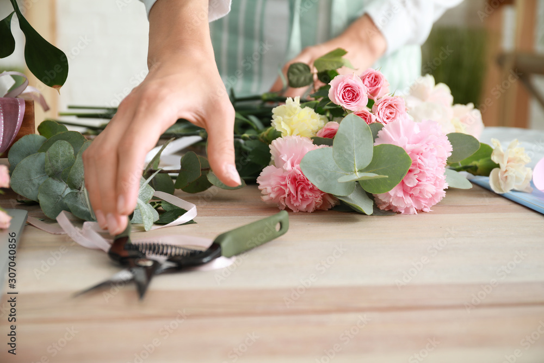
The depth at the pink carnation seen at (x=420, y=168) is 456 mm.
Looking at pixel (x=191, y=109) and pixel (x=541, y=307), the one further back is pixel (x=191, y=109).
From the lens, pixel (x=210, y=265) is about 366 mm away.
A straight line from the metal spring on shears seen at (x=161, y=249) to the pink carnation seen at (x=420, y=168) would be 215 mm long.
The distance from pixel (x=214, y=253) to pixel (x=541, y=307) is 203 mm.
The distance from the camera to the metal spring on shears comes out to 372 mm.
